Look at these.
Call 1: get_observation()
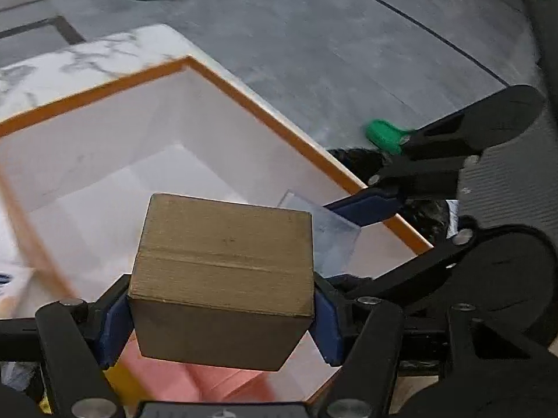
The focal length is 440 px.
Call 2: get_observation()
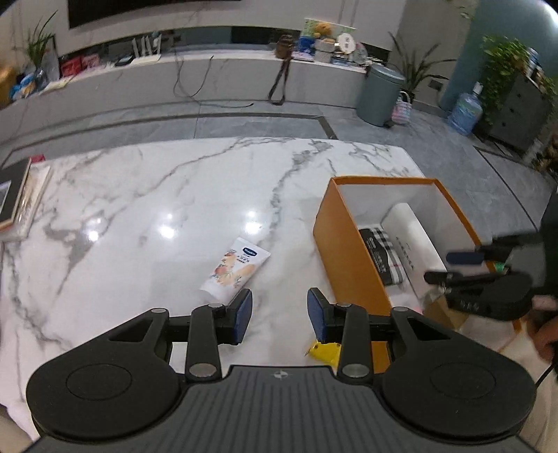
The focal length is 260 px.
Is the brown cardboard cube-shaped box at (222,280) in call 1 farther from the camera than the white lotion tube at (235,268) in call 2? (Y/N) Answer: N
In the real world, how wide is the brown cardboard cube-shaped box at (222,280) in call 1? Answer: 5.4 cm
